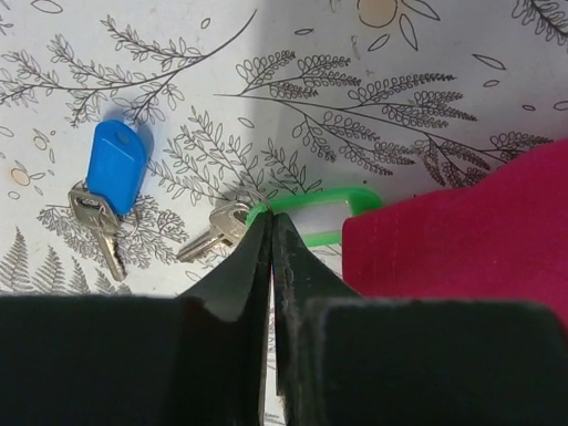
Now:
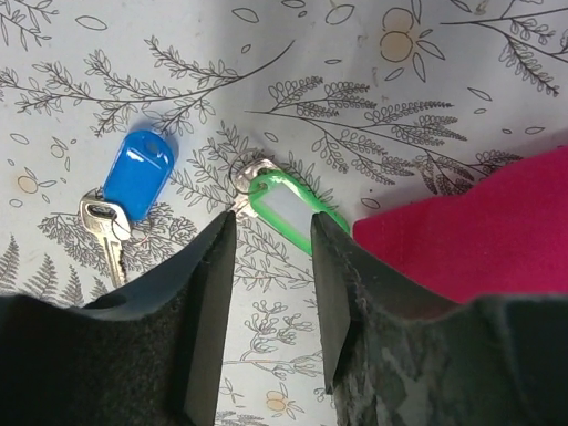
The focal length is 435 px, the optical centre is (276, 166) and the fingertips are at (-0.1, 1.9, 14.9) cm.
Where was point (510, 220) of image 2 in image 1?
[528, 221]
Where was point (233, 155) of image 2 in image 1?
[209, 144]
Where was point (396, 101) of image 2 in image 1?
[385, 75]
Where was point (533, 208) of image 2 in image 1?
[557, 206]
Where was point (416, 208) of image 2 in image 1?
[414, 204]
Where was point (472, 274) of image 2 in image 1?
[479, 286]
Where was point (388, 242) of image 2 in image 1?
[380, 244]
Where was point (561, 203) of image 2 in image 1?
out of view
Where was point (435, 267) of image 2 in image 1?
[433, 276]
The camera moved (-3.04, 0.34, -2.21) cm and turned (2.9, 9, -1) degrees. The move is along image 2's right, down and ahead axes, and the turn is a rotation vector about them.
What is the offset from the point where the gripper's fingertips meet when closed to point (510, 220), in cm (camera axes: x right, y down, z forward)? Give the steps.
In image 1: (528, 221)
Lens distortion: small
With the camera's turn undone = (528, 221) rotated by (-2.9, -9, 1) degrees = (444, 242)
Disparity in x = 444 - 510 = -66 px
Pixels from centre = 444 - 276 = 168 px
Depth = (focal length * move right - pixels from centre * move ahead) / disparity = (435 * (-3.04) - 168 * (-2.21)) / (-66) = (-1322.4 - (-371.28)) / (-66) = -951.12 / (-66) = 14.4 cm
Right of the camera = (x - centre x) * depth / focal length = (510 - 276) * 14.4 / 435 = 7.7 cm
Down from the camera = (y - centre y) * depth / focal length = (220 - 166) * 14.4 / 435 = 1.8 cm
From the fingertips = (right, down, depth) - fingertips = (7.7, 1.8, 14.4) - (-0.1, 1.9, 14.9) = (7.8, -0.1, -0.5) cm
Would closing now pinch that exact spot? no
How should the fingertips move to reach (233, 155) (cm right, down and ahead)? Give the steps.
In image 1: (209, 144)
Lens distortion: small
With the camera's turn undone = (209, 144) rotated by (-2.9, -9, 1) degrees = (137, 164)
Disparity in x = 137 - 233 = -96 px
Pixels from centre = 137 - 276 = -139 px
Depth = (focal length * move right - pixels from centre * move ahead) / disparity = (435 * (-3.04) - (-139) * (-2.21)) / (-96) = (-1322.4 - 307.19) / (-96) = -1629.59 / (-96) = 17.0 cm
Right of the camera = (x - centre x) * depth / focal length = (233 - 276) * 17.0 / 435 = -1.7 cm
Down from the camera = (y - centre y) * depth / focal length = (155 - 166) * 17.0 / 435 = -0.4 cm
From the fingertips = (right, down, depth) - fingertips = (-1.7, -0.4, 17.0) - (-0.1, 1.9, 14.9) = (-1.6, -2.3, 2.1) cm
Would closing now pinch that exact spot? no
